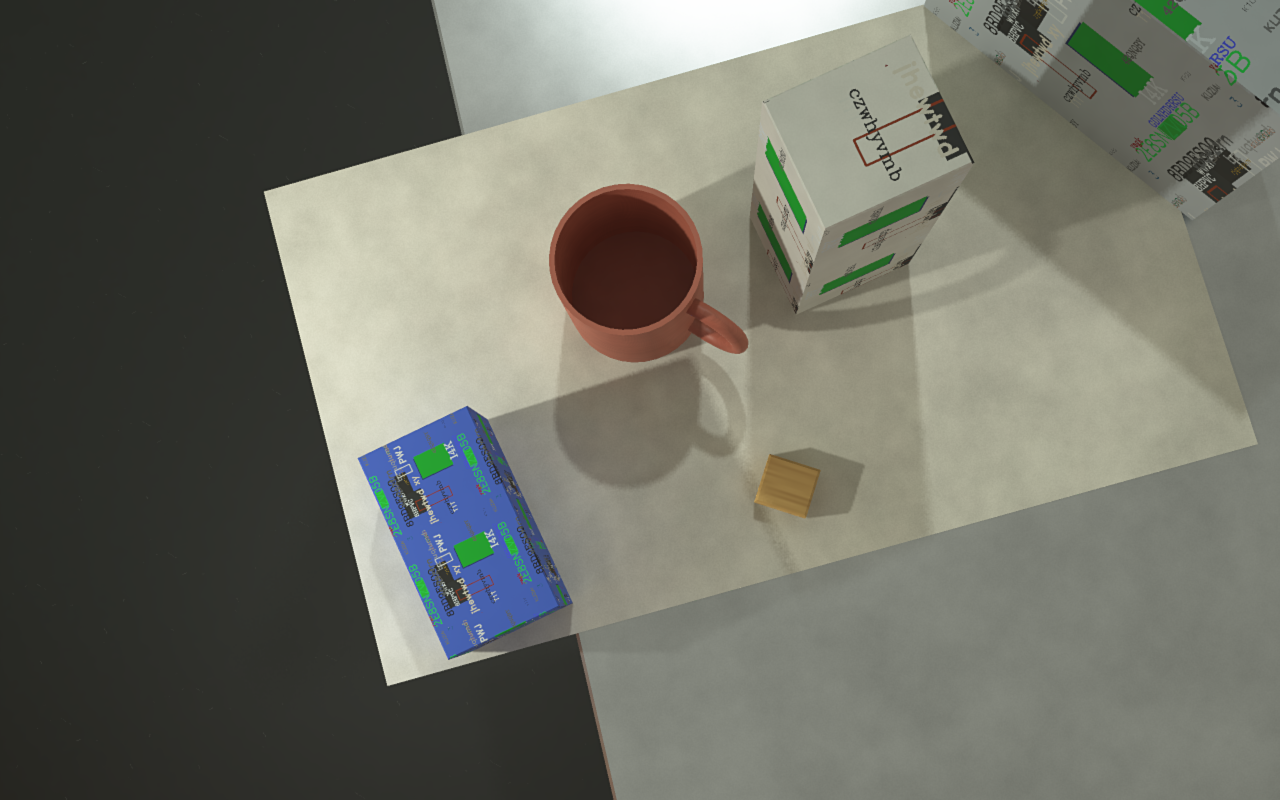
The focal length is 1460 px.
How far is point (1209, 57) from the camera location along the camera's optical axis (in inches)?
28.27

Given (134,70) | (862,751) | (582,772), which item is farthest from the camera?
(134,70)

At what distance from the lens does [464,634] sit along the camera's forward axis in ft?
2.620

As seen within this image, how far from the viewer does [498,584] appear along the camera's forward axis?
2.627 feet

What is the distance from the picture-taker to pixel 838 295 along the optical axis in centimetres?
88.6

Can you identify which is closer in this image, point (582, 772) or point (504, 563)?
point (504, 563)

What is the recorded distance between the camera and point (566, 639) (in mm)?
1799

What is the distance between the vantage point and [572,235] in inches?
32.56

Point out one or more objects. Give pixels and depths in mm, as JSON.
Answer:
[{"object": "block", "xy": [787, 486], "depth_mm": 860}, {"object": "box", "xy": [854, 172], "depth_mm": 666}]

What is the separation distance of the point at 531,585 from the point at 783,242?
233 mm

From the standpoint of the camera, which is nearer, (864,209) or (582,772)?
(864,209)

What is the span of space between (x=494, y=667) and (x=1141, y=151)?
1158 mm

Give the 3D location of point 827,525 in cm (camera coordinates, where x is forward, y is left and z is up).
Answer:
(87.2, -11.2, -7.5)

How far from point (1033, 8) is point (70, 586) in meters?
1.460

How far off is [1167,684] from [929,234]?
299 millimetres

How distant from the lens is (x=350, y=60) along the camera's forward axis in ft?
6.223

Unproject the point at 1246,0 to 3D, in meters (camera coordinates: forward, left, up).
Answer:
(0.720, -0.298, 0.196)

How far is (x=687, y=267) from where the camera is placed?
35.01 inches
